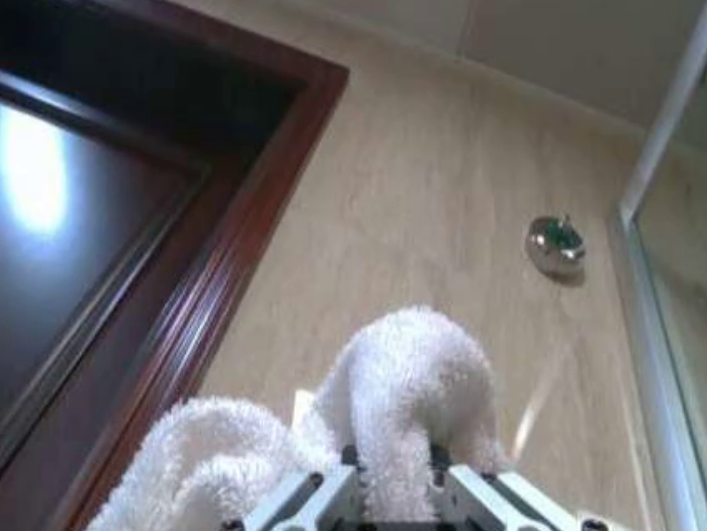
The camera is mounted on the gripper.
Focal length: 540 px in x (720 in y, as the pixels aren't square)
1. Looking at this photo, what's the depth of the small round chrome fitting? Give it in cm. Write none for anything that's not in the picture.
84.0 centimeters.
